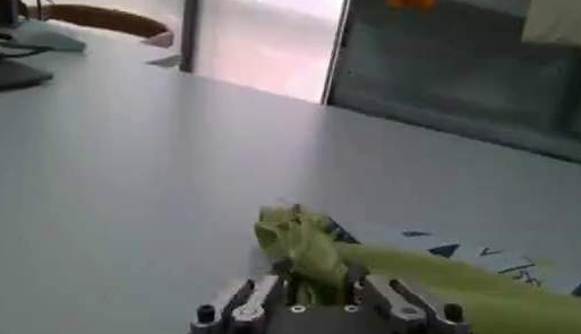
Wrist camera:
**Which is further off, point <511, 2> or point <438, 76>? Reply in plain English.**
Of point <511, 2> and point <438, 76>, the one with the larger depth is point <438, 76>.

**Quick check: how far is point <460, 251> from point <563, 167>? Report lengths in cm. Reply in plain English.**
The real-world distance between point <460, 251> and point <563, 167> is approximately 47.0 cm.

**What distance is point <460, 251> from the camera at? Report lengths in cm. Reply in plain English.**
The picture puts point <460, 251> at a depth of 27.5 cm.

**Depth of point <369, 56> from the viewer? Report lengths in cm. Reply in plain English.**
Seen from the camera, point <369, 56> lies at a depth of 148.6 cm.

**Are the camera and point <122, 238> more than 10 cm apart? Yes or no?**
Yes.

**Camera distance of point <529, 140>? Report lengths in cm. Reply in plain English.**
Judging by eye, point <529, 140> is 116.5 cm from the camera.

